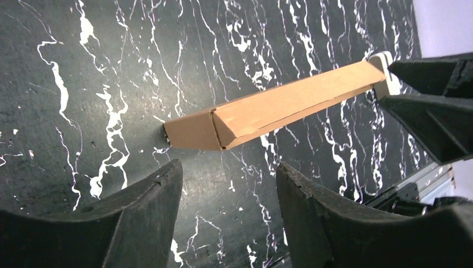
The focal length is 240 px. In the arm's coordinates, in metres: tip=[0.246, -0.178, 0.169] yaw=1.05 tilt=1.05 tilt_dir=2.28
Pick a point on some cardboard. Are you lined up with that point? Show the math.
Cardboard: at (223, 125)
Spot straight below the gripper: (164, 159)
Gap right in the image ≈ 0.009 m
Gap up in the image ≈ 0.027 m
Image right, in the arm's axes = (cos(yaw), sin(yaw)) = (cos(1.05), sin(1.05)) = (0.498, 0.867)
Image up, in the arm's axes = (-sin(yaw), cos(yaw)) = (-0.867, 0.498)
Move = gap right · image right + gap up · image up = 0.009 · (0.498, 0.867) + 0.027 · (-0.867, 0.498) = (-0.019, 0.021) m
Goal = tip + move = (0.246, -0.178) + (-0.019, 0.021) = (0.227, -0.157) m
Distance to move = √((-0.019)² + 0.021²) = 0.028 m
Lined up (within 0.02 m)? 0.028 ≥ 0.02, so no
